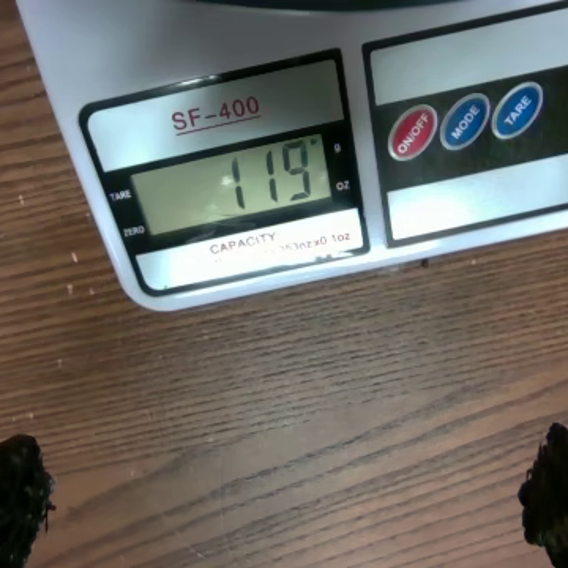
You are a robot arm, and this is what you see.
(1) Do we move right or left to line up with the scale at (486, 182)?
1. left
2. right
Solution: 2.
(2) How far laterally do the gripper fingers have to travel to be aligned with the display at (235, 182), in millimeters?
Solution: 16 millimeters left
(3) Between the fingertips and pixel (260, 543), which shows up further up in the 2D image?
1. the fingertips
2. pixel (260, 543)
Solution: 1.
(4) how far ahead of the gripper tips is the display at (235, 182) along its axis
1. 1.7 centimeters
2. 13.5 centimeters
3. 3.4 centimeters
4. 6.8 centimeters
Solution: 4.
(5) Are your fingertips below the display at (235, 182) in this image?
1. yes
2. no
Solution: 1.
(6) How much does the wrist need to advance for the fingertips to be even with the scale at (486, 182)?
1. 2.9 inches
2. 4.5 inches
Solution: 1.
